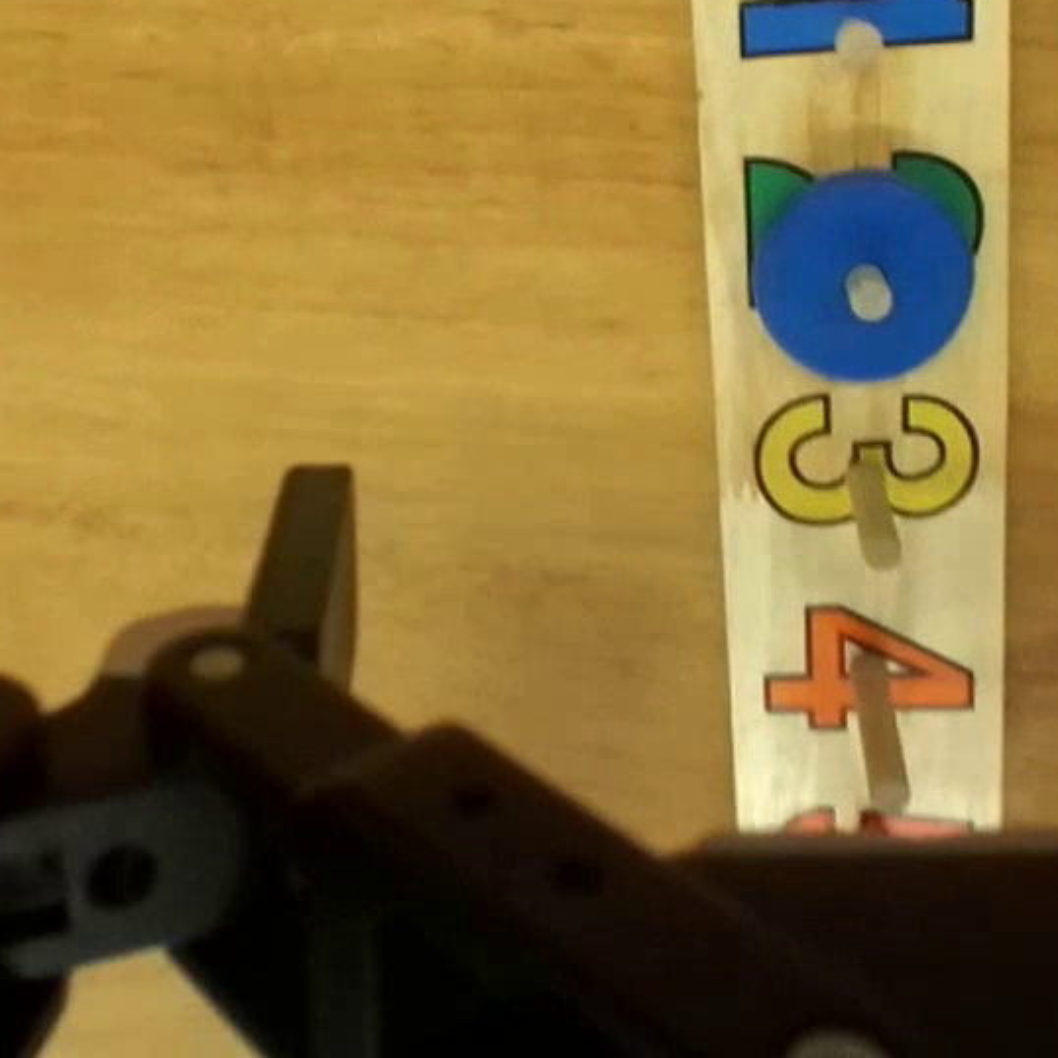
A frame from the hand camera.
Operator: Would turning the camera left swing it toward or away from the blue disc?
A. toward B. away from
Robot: B. away from
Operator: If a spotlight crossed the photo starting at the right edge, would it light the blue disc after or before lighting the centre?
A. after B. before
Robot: B. before
